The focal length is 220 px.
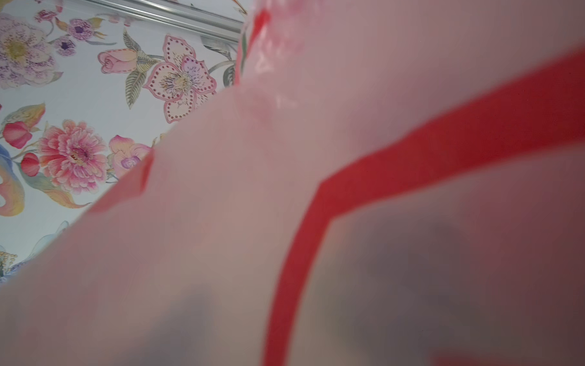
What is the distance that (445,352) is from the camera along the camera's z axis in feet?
0.24

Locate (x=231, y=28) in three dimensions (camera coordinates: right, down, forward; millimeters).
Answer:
(-124, -296, 421)

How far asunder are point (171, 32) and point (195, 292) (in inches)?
19.92

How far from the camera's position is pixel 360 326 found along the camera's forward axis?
83 mm

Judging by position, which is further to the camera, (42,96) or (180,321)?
(42,96)

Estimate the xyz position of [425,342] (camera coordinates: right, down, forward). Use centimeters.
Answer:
(4.3, 4.8, 7.5)

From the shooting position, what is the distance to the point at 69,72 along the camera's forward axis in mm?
392

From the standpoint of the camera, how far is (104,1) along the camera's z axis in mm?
381

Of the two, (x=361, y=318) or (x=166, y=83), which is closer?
(x=361, y=318)

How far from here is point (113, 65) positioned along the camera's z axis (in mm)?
406

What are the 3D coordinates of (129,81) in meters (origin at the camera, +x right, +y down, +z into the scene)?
(-0.329, -0.191, 0.414)

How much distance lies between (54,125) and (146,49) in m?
0.22

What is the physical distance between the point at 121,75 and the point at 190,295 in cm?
49.3

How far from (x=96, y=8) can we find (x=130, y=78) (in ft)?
0.45

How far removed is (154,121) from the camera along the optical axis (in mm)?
431

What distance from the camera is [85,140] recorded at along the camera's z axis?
1.341ft

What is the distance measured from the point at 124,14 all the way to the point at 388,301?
599mm

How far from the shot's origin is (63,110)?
0.40 meters

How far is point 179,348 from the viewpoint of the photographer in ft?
0.22
